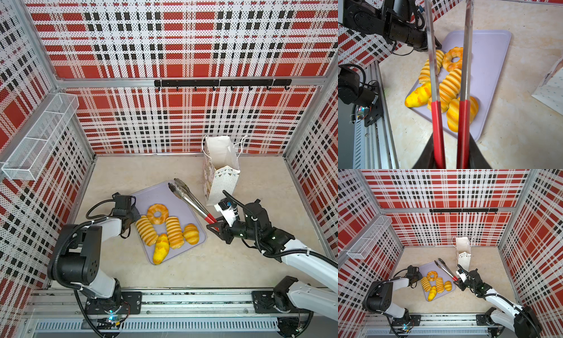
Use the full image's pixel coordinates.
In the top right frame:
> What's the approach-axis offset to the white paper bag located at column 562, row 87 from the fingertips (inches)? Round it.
3 in
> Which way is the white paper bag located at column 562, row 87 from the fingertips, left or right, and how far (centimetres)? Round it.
19 cm to the right
